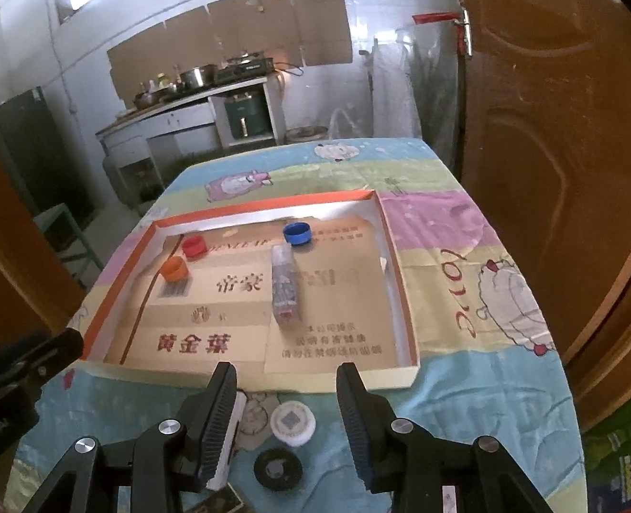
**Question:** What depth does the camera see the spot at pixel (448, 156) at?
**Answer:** 128.9 cm

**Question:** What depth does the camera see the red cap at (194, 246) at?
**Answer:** 33.4 cm

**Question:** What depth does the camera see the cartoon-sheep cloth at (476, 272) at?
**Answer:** 26.7 cm

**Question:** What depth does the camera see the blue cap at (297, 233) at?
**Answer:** 33.3 cm

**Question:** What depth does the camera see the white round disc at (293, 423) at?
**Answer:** 16.8 cm

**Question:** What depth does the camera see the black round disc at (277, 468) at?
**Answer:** 14.5 cm

